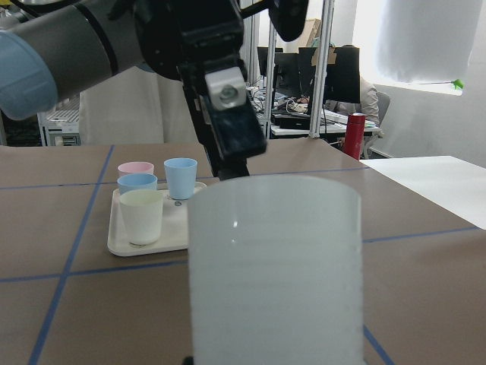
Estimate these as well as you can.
For the pale blue IKEA cup at (181, 170), the width is 0.07 m.
In this image, the depth of the pale blue IKEA cup at (181, 170) is roughly 0.79 m.
The length of the pale blue IKEA cup at (181, 170) is about 0.10 m.
